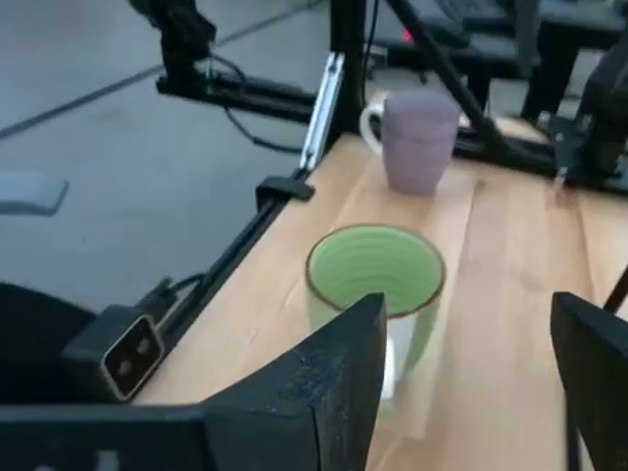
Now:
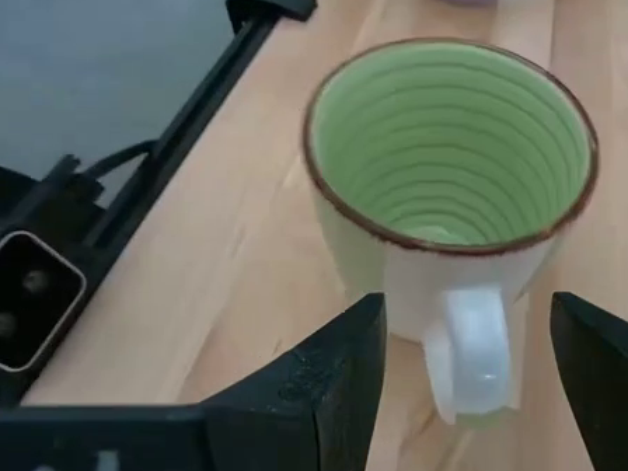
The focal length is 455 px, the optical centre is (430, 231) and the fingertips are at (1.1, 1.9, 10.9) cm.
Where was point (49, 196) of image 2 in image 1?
[154, 300]
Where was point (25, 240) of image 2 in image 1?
[145, 321]
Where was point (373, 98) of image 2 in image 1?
[344, 250]
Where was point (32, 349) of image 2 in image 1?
[132, 386]
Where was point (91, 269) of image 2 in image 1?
[166, 345]
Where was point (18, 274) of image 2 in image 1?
[138, 339]
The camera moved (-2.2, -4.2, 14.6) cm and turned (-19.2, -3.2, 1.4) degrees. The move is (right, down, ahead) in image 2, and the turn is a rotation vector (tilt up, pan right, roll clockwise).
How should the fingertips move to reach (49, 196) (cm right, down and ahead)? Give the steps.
In image 1: (154, 300)
Lens distortion: small
Without the rotation = (154, 300) rotated by (19.2, 3.2, -1.4) degrees = (187, 153)
Shift in x = 187 - 49 = 138 px
Pixels from centre = 187 - 430 = -243 px
Depth = (focal length * move right - pixels from centre * move ahead) / shift = (455 * (-2.2) - (-243) * 14.6) / 138 = (-1001 - (-3547.8)) / 138 = 2546.8 / 138 = 18.5 cm
Right of the camera ≈ -15.7 cm
Down from the camera ≈ -1.4 cm
Offset = (right, down, depth) - fingertips = (-15.7, -1.4, 18.5) - (1.1, 1.9, 10.9) = (-16.8, -3.3, 7.6) cm
Between the fingers? no
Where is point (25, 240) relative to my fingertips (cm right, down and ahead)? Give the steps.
In image 1: (145, 321)
Lens distortion: small
Without the rotation = (145, 321) rotated by (19.2, 3.2, -1.4) degrees = (183, 173)
Shift in x = 183 - 25 = 158 px
Pixels from centre = 183 - 430 = -247 px
Depth = (focal length * move right - pixels from centre * move ahead) / shift = (455 * (-2.2) - (-247) * 14.6) / 158 = (-1001 - (-3606.2)) / 158 = 2605.2 / 158 = 16.5 cm
Right of the camera ≈ -14.9 cm
Down from the camera ≈ 0.3 cm
Offset = (right, down, depth) - fingertips = (-14.9, 0.3, 16.5) - (1.1, 1.9, 10.9) = (-16.0, -1.6, 5.6) cm
Between the fingers? no
